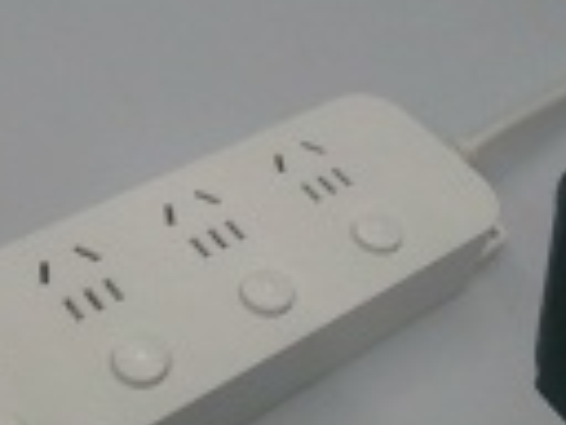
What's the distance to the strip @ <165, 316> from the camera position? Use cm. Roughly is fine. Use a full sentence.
In camera coordinates, the strip @ <165, 316> has a depth of 25 centimetres.
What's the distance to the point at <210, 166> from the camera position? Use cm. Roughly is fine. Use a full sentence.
In camera coordinates, the point at <210, 166> has a depth of 30 centimetres.
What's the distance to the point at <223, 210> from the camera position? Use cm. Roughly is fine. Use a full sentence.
In camera coordinates, the point at <223, 210> has a depth of 28 centimetres.
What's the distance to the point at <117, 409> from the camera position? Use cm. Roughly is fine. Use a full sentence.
In camera coordinates, the point at <117, 409> has a depth of 23 centimetres.
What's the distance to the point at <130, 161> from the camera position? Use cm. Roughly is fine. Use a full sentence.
In camera coordinates, the point at <130, 161> has a depth of 33 centimetres.
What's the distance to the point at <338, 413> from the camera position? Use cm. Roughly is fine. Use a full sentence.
In camera coordinates, the point at <338, 413> has a depth of 28 centimetres.
